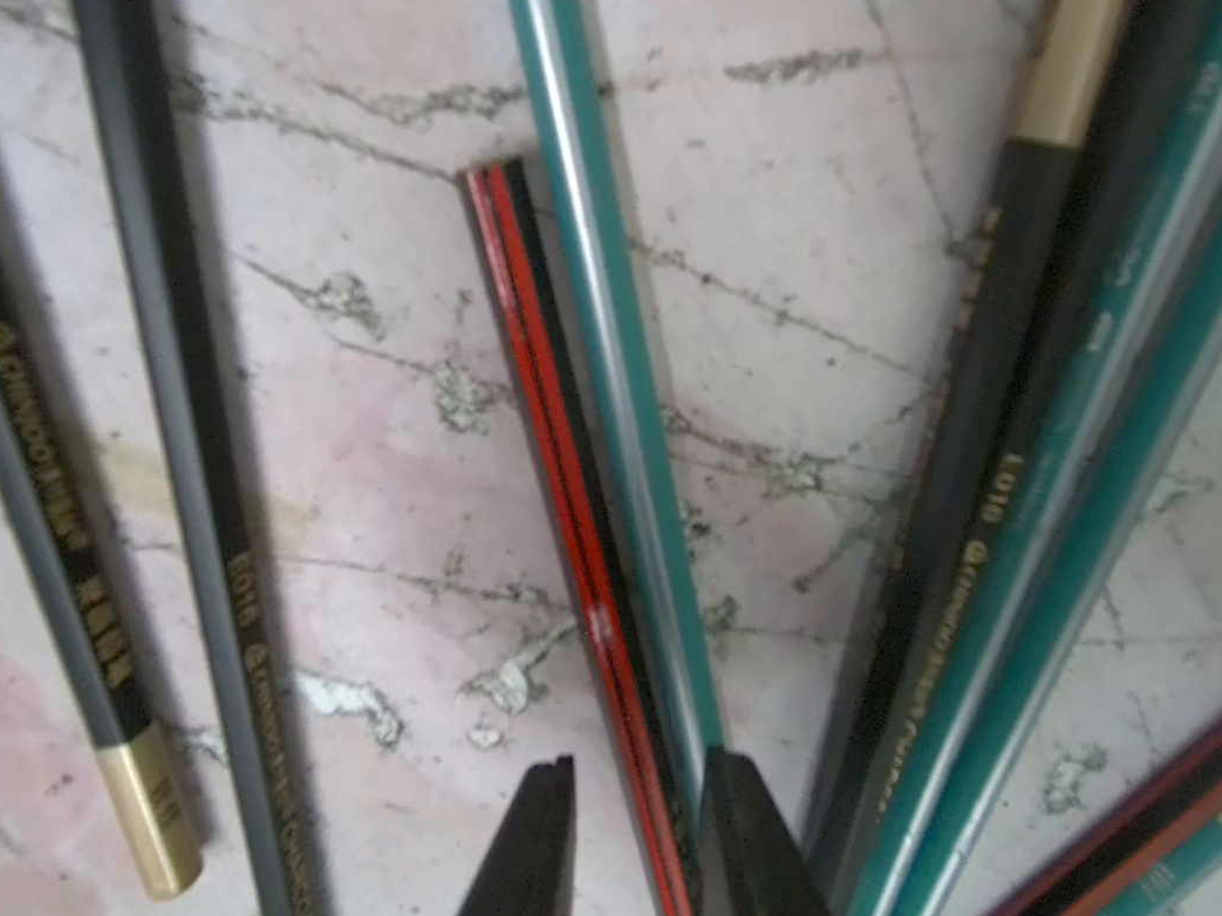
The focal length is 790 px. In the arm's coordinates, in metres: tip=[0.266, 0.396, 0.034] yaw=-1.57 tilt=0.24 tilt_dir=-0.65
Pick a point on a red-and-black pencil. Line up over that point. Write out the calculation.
Red-and-black pencil: at (587, 520)
Going straight down, the gripper lands at: (623, 733)
Offset right in the image ≈ -0.005 m
Offset up in the image ≈ 0.030 m
Image right, in the arm's axes = (cos(yaw), sin(yaw)) = (cos(-1.57), sin(-1.57)) = (0.001, -1.000)
Image up, in the arm's axes = (-sin(yaw), cos(yaw)) = (1.000, 0.001)
Move = offset right × image right + offset up × image up = -0.005 × (0.001, -1.000) + 0.030 × (1.000, 0.001) = (0.030, 0.005) m
New position = tip + move = (0.266, 0.396) + (0.030, 0.005) = (0.296, 0.401) m
Distance to move = √(0.030² + 0.005²) = 0.030 m
Already lined up (within 0.02 m)? 0.030 ≥ 0.02, so no
